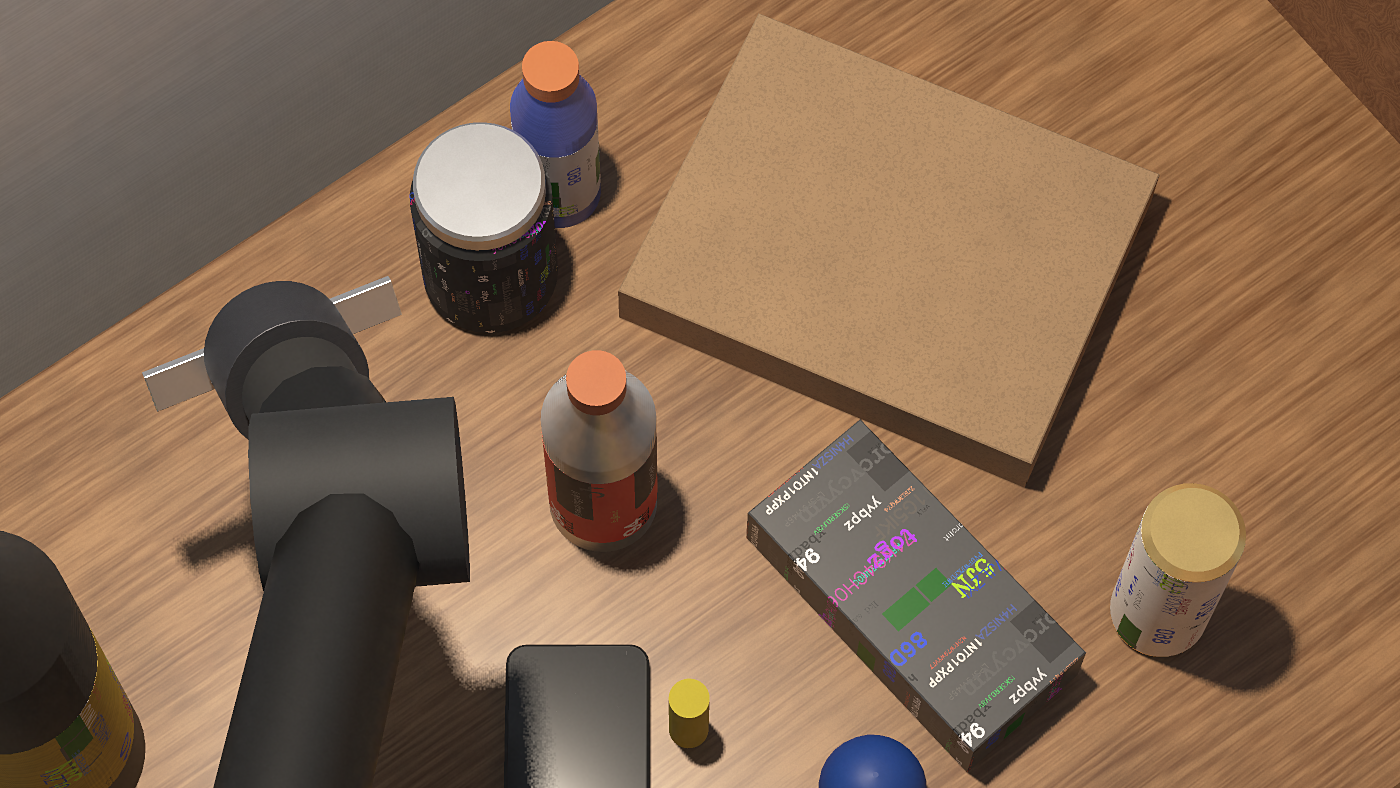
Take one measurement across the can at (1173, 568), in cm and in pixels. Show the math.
Actual span ≈ 5.1 cm
Edges: (1131, 547), (1222, 593)
Span in the image = √((1222 - 1131)² + (593 - 547)²) = 102 px
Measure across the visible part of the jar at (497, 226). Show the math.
Actual span ≈ 7.4 cm
Edges: (415, 233), (553, 222)
Span in the image = √((553 - 415)² + (233 - 222)²) = 138 px
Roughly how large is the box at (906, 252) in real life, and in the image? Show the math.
Actual span ≈ 24.7 cm
Edges: (685, 160), (1093, 331)
Span in the image = √((1093 - 685)² + (331 - 160)²) = 442 px
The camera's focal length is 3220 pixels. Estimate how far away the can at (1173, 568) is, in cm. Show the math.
Distance = focal length × actual span / span in the image = 3220 × 5.1 / 102 = 161.0 cm
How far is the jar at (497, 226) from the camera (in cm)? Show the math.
Distance = focal length × actual span / span in the image = 3220 × 7.4 / 138 = 172.7 cm
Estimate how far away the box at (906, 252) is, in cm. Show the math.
Distance = focal length × actual span / span in the image = 3220 × 24.7 / 442 = 179.9 cm
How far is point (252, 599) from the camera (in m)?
1.748
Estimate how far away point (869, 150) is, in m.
1.810
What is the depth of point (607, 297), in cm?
181.7
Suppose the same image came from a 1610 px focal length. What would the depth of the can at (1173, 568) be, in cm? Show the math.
Distance = focal length × actual span / span in the image = 1610 × 5.1 / 102 = 80.5 cm
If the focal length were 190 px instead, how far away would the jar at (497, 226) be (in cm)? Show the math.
Distance = focal length × actual span / span in the image = 190 × 7.4 / 138 = 10.2 cm
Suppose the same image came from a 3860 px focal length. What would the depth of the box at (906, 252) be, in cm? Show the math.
Distance = focal length × actual span / span in the image = 3860 × 24.7 / 442 = 215.7 cm
